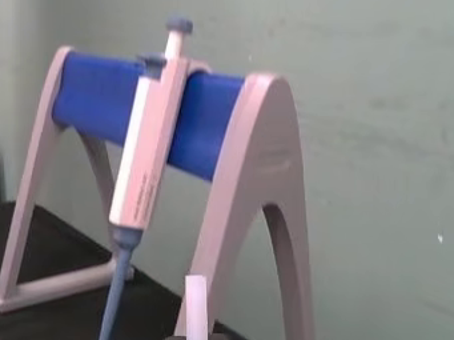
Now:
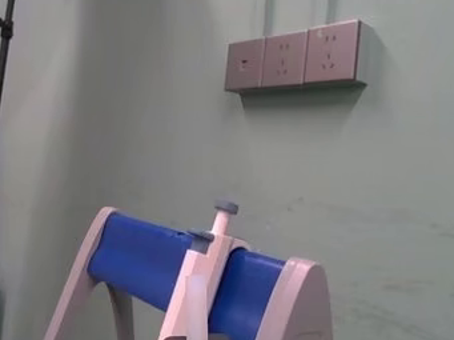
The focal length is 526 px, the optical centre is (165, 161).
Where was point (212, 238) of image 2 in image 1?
[164, 61]
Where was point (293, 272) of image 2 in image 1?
[253, 88]
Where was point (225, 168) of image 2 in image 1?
out of view
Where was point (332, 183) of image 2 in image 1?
out of view
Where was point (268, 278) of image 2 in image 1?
[228, 99]
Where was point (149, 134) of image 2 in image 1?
out of view
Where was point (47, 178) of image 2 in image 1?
[21, 31]
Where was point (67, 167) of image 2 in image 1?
[39, 17]
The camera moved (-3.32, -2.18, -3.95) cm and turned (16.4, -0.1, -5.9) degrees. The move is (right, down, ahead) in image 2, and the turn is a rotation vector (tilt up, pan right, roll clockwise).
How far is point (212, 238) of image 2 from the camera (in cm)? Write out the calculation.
Same point in image 1: (164, 61)
Lens distortion: small
Corrected for the turn = (164, 61) rotated by (-16.4, 0.1, 5.9) degrees = (167, 213)
Disparity in x = 167 - 212 = -45 px
Pixels from centre = 167 - 165 = 2 px
Depth = (focal length * move right - pixels from centre * move ahead) / disparity = (526 * (-3.32) - 2 * (-3.95)) / (-45) = (-1746.32 - (-7.9)) / (-45) = -1738.42 / (-45) = 38.6 cm
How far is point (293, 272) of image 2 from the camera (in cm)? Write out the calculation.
Same point in image 1: (253, 88)
Lens distortion: small
Corrected for the turn = (253, 88) rotated by (-16.4, 0.1, 5.9) degrees = (254, 249)
Disparity in x = 254 - 293 = -39 px
Pixels from centre = 254 - 165 = 89 px
Depth = (focal length * move right - pixels from centre * move ahead) / disparity = (526 * (-3.32) - 89 * (-3.95)) / (-39) = (-1746.32 - (-351.55)) / (-39) = -1394.77 / (-39) = 35.8 cm
